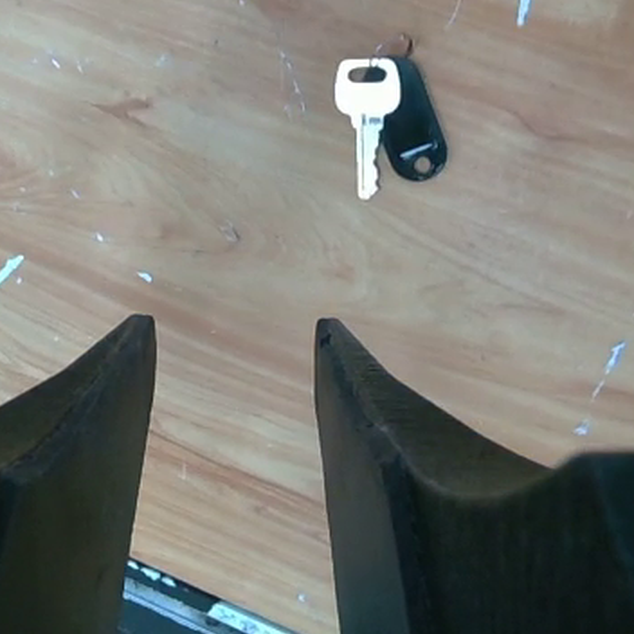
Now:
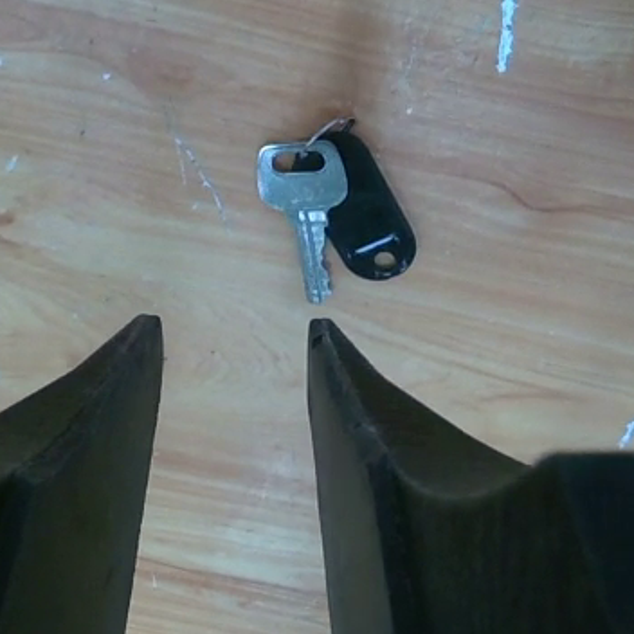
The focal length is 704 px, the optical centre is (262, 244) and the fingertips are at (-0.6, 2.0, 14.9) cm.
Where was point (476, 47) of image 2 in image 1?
[503, 5]
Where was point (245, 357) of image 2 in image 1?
[302, 244]
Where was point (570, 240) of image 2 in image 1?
[566, 165]
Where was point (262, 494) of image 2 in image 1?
[295, 385]
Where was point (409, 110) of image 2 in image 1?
[452, 47]
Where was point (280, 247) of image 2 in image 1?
[343, 148]
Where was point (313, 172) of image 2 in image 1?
[377, 83]
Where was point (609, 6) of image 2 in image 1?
out of view
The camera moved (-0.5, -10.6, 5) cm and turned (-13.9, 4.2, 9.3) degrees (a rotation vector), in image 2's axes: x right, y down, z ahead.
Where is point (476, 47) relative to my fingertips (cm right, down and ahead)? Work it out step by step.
Same point in image 1: (503, 5)
Lens distortion: small
Without the rotation = (503, 5) rotated by (13.9, -4.2, -9.3) degrees = (413, -236)
Disparity in y = -236 - 47 = -283 px
Pixels from centre = -236 - 244 = -480 px
Depth = (focal length · move down - pixels from centre · move ahead) / disparity = (704 · (-10.6) - (-480) · 5) / (-283) = (-7462.4 - (-2400)) / (-283) = -5062.4 / (-283) = 17.9 cm
Right of the camera = (x - centre x) · depth / focal length = (476 - 262) · 17.9 / 704 = 5.4 cm
Down from the camera = (y - centre y) · depth / focal length = (47 - 244) · 17.9 / 704 = -5.0 cm
Offset = (right, down, depth) - fingertips = (5.4, -5.0, 17.9) - (-0.6, 2.0, 14.9) = (6.0, -7.0, 3.0) cm
Between the fingers? no
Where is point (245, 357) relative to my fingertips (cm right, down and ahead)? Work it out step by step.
Same point in image 1: (302, 244)
Lens distortion: small
Without the rotation = (302, 244) rotated by (13.9, -4.2, -9.3) degrees = (236, 68)
Disparity in y = 68 - 357 = -289 px
Pixels from centre = 68 - 244 = -176 px
Depth = (focal length · move down - pixels from centre · move ahead) / disparity = (704 · (-10.6) - (-176) · 5) / (-289) = (-7462.4 - (-880)) / (-289) = -6582.4 / (-289) = 22.8 cm
Right of the camera = (x - centre x) · depth / focal length = (245 - 262) · 22.8 / 704 = -0.6 cm
Down from the camera = (y - centre y) · depth / focal length = (357 - 244) · 22.8 / 704 = 3.7 cm
Offset = (right, down, depth) - fingertips = (-0.6, 3.7, 22.8) - (-0.6, 2.0, 14.9) = (0.0, 1.7, 7.9) cm
Between the fingers? no
